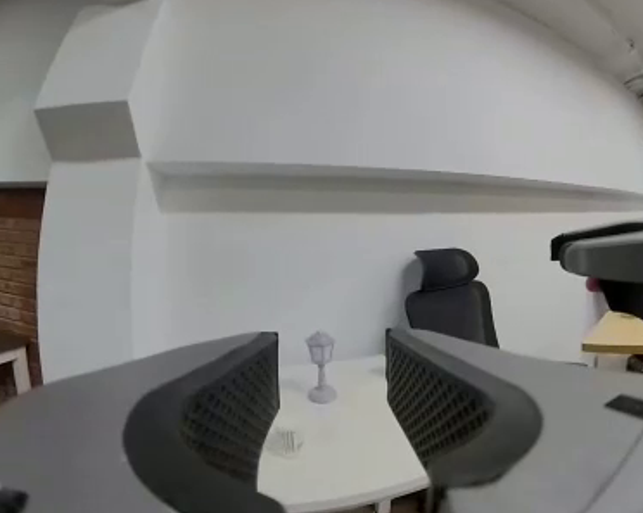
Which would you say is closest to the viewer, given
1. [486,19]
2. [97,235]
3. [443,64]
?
[97,235]

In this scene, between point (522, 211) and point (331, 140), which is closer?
point (331, 140)

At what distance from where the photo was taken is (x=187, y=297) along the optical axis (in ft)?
3.135

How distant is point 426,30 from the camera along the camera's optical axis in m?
1.048

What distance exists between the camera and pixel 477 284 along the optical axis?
111.8 centimetres

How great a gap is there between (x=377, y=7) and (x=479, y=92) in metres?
0.754

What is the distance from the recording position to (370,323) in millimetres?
1081

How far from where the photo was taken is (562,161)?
3.915 feet

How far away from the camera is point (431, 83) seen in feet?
3.358

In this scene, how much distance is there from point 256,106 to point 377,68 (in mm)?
601

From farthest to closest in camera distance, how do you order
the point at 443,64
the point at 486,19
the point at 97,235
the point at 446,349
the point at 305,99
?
the point at 486,19, the point at 443,64, the point at 305,99, the point at 97,235, the point at 446,349

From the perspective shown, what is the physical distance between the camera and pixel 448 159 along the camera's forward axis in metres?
1.011

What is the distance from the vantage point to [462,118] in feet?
3.428

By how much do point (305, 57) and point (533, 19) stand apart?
2.461 metres

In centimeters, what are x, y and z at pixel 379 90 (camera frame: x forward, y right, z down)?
(96.5, 25.5, -71.8)

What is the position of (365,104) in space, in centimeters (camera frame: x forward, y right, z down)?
(94.8, 18.5, -62.9)

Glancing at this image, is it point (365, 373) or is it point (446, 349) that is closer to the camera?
point (446, 349)

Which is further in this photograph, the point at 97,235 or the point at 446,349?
the point at 97,235

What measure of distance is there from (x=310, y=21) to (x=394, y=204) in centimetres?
98.7

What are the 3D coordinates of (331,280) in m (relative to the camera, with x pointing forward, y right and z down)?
(1.059, 0.038, 0.098)

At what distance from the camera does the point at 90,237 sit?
0.720 meters

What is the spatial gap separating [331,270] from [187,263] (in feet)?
1.840

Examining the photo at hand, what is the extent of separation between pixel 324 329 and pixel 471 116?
121.9cm
